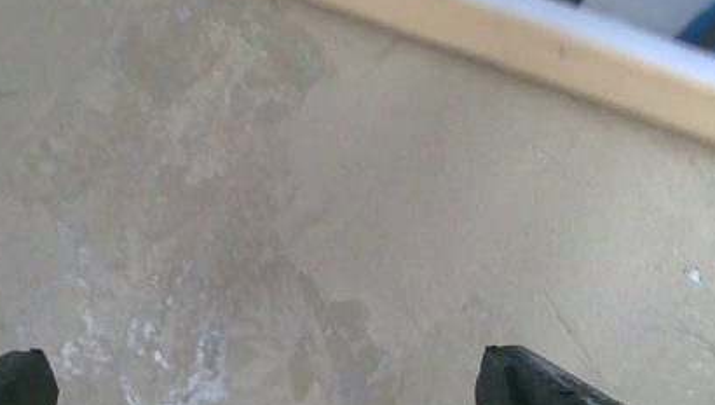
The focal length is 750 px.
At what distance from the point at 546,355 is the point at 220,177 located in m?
0.158

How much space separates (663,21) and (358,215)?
0.492 feet

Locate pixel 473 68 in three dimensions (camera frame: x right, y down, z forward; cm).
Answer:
(5.0, -5.8, 33.7)

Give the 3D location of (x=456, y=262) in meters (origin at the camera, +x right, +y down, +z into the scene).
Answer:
(0.041, 0.026, 0.323)

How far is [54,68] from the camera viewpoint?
1.086ft

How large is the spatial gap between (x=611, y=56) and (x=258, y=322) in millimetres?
184

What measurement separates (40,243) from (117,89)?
76 mm

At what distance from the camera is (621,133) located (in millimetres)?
334

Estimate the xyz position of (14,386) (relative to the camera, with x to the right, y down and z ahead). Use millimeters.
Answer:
(-59, 32, 123)

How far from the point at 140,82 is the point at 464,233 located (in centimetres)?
15.7

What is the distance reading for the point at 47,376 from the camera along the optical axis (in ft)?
0.473

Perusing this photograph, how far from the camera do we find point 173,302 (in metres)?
0.316

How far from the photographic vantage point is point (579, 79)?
1.084ft

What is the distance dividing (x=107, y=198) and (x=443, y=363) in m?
0.162

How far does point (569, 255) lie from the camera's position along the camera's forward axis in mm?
325

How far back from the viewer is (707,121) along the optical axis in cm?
32.7

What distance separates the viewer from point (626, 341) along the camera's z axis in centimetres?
31.9

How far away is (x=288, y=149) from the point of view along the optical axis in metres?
0.329
